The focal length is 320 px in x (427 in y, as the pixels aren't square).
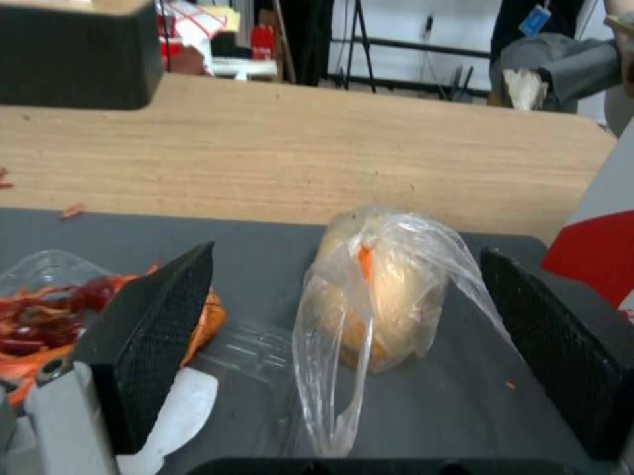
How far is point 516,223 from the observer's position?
0.308m

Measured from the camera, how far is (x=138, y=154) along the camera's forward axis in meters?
0.320

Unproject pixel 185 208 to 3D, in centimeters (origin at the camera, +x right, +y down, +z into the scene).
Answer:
(-11.5, -2.1, 27.8)

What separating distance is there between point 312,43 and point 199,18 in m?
1.384

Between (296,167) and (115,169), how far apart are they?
17.2 centimetres

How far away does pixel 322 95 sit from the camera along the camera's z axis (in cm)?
45.4

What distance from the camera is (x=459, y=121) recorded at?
448 mm

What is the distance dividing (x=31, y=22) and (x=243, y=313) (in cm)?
32.5

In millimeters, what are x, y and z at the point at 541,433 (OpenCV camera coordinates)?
(128, 83, 183)

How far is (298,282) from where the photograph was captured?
0.237 metres

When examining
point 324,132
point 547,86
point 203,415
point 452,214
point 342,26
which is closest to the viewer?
point 203,415

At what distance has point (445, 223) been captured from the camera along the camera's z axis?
11.66 inches

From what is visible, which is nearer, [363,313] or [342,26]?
[363,313]

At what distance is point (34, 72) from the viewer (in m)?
0.338

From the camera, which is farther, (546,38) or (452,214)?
(546,38)

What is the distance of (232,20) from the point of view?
3.015ft

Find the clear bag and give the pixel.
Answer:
(384,297)

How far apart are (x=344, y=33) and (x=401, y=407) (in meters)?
2.457
